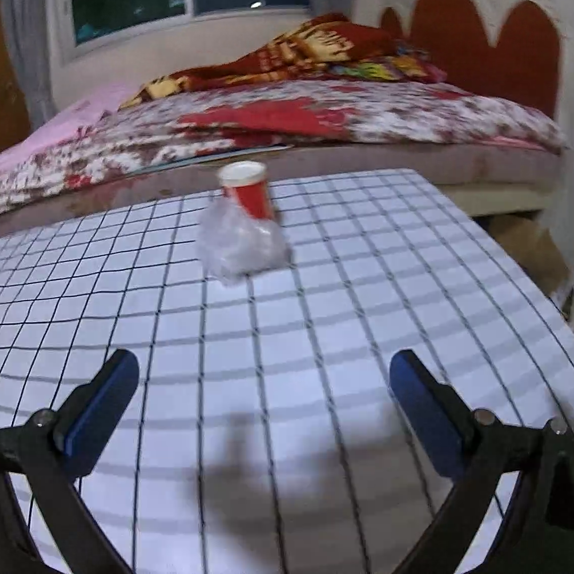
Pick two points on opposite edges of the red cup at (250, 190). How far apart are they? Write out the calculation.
Physical size: about 4.5 cm
Edges: (226, 195), (267, 188)
Size in the image = sqrt((267 - 226)^2 + (195 - 188)^2) = 42 px
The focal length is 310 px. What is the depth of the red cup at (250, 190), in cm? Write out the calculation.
Distance from the camera = focal length * physical size / size in the image = 310 * 4.5 / 42 = 33.2 cm
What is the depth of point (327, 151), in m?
0.516
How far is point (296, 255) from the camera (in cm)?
32.6
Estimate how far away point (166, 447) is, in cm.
17.6
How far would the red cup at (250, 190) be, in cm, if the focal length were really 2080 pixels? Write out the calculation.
Distance from the camera = focal length * physical size / size in the image = 2080 * 4.5 / 42 = 222.9 cm
